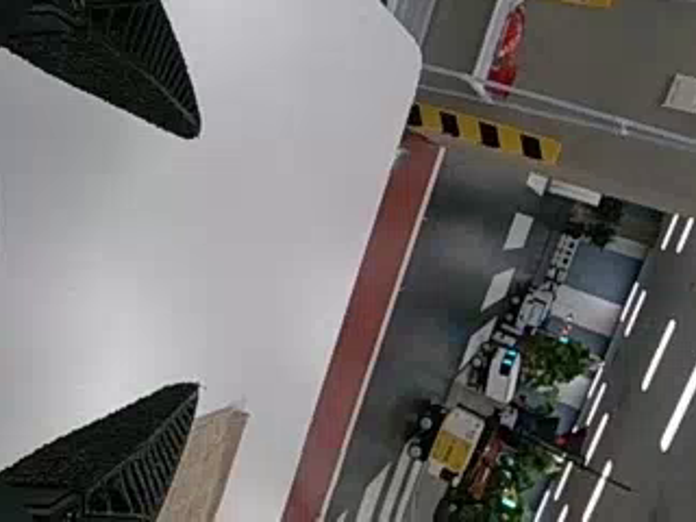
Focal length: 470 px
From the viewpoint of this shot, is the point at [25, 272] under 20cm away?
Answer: No.
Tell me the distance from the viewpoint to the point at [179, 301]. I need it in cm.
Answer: 34.6cm or so.
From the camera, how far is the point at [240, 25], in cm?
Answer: It's about 30.3cm away.
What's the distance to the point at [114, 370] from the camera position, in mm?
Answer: Maybe 319mm.
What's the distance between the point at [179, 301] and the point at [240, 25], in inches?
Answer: About 7.5in.
